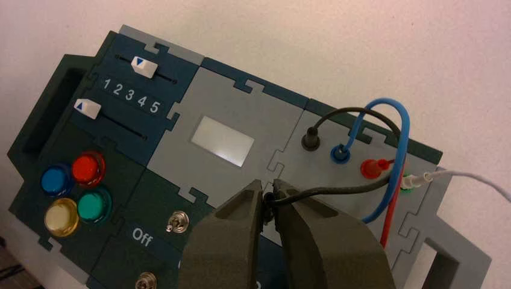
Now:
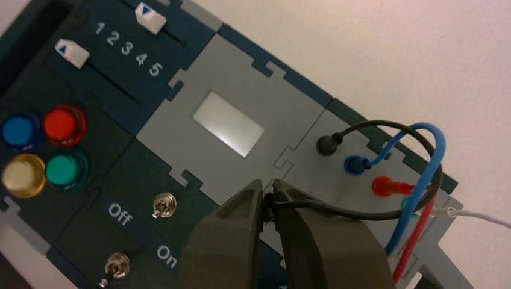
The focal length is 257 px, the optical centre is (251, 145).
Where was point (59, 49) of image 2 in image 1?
[77, 107]
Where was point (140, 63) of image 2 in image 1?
[141, 105]
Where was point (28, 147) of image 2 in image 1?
[62, 192]
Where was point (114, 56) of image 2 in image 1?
[120, 104]
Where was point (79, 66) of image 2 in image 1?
[94, 117]
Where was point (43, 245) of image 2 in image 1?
[83, 276]
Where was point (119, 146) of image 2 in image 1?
[134, 177]
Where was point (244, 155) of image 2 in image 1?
[240, 164]
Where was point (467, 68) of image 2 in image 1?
[444, 47]
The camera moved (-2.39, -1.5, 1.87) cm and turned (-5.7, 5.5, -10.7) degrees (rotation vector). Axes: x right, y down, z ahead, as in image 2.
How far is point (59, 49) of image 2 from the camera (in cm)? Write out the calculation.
Match in image 1: (77, 107)
Lens distortion: small
With the camera's turn undone = (77, 107) rotated by (5.7, -5.5, 10.7) degrees = (47, 39)
Shift in x = 47 - 59 = -12 px
Pixels from centre = 47 - 251 = -204 px
Depth = (focal length * move right - pixels from centre * move ahead) / shift = (257 * (-2.39) - (-204) * 1.87) / (-12) = (-614.23 - (-381.48)) / (-12) = -232.75 / (-12) = 19.4 cm
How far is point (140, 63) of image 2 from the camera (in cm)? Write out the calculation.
Match in image 1: (141, 105)
Lens distortion: small
With the camera's turn undone = (141, 105) rotated by (5.7, -5.5, 10.7) degrees = (120, 52)
Shift in x = 120 - 140 = -20 px
Pixels from centre = 120 - 251 = -131 px
Depth = (focal length * move right - pixels from centre * move ahead) / shift = (257 * (-2.39) - (-131) * 1.87) / (-20) = (-614.23 - (-244.97)) / (-20) = -369.26 / (-20) = 18.5 cm
